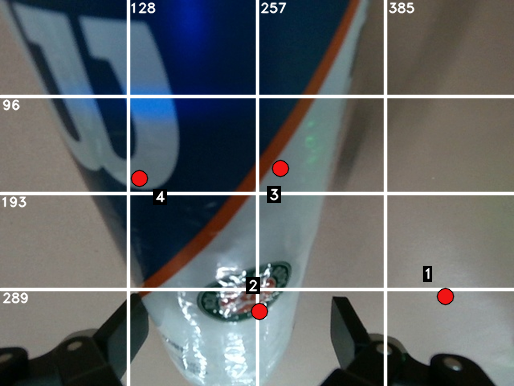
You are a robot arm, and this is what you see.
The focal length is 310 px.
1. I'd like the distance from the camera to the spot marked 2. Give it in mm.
103 mm
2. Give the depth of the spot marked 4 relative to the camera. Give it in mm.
75 mm
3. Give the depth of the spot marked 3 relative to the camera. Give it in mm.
84 mm
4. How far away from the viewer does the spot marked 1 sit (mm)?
279 mm
